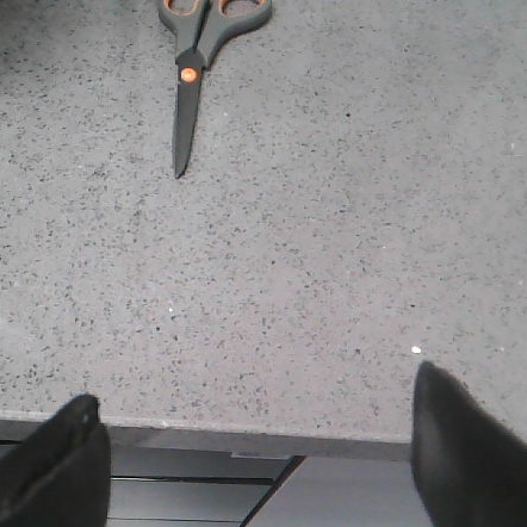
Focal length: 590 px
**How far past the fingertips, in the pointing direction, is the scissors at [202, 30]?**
34 cm

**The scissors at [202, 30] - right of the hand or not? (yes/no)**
no

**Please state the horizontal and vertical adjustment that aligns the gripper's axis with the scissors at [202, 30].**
left by 4 cm and up by 8 cm

